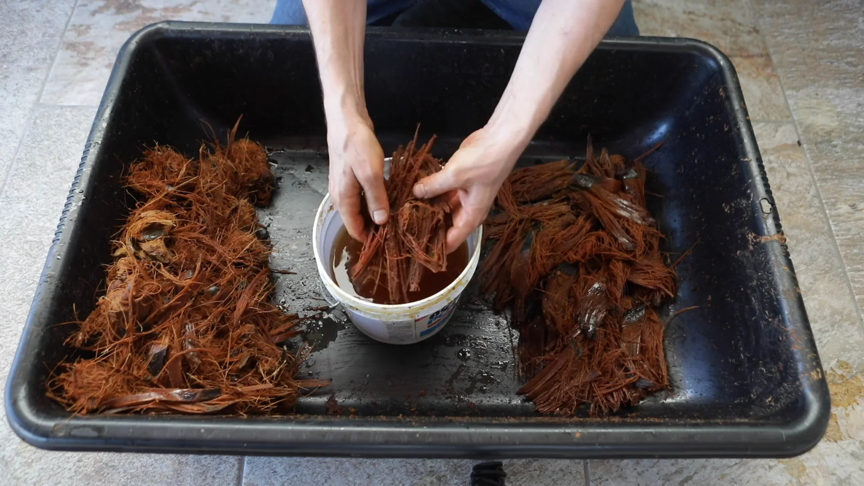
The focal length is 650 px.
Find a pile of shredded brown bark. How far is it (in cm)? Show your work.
Location: (188, 297)
Edge pixels: (160, 411), (235, 125)
Apparent size = sqrt((235 - 160)^2 + (411 - 125)^2) = 296 px
True size ≈ 38.6 cm
Depth = focal length * true size / apparent size = 650 * 38.6 / 296 = 84.8 cm
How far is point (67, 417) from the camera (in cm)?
68.8
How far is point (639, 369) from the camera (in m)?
0.88
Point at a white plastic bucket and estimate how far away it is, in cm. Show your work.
Location: (388, 315)
Edge pixels: (313, 251), (448, 320)
Apparent size = sqrt((448 - 313)^2 + (320 - 251)^2) = 152 px
True size ≈ 19.0 cm
Depth = focal length * true size / apparent size = 650 * 19.0 / 152 = 81.2 cm
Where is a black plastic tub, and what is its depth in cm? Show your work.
Location: (472, 355)
Edge pixels: (66, 216), (792, 283)
Apparent size = sqrt((792 - 66)^2 + (283 - 216)^2) = 729 px
True size ≈ 102.7 cm
Depth = focal length * true size / apparent size = 650 * 102.7 / 729 = 91.6 cm
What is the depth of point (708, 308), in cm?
91.6
